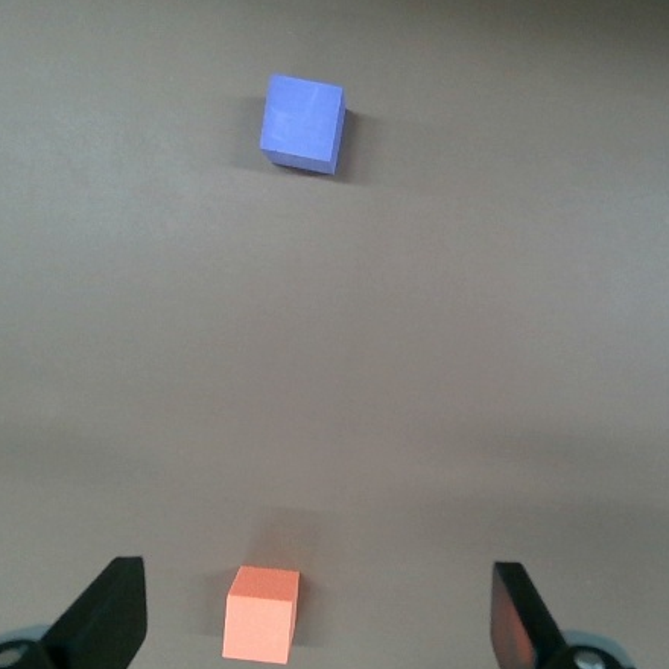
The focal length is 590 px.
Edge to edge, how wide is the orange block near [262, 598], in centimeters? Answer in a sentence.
Side to side, the width of the orange block near [262, 598] is about 6.3cm.
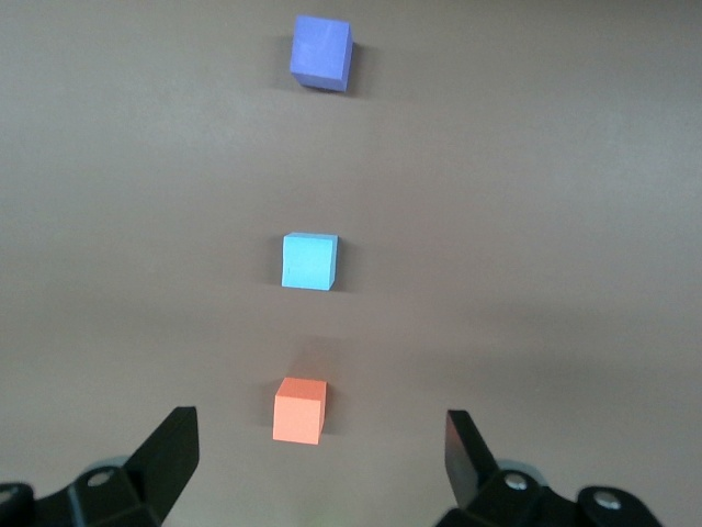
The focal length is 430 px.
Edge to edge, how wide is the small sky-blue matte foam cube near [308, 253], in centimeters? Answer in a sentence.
Side to side, the width of the small sky-blue matte foam cube near [308, 253] is about 6.2cm.
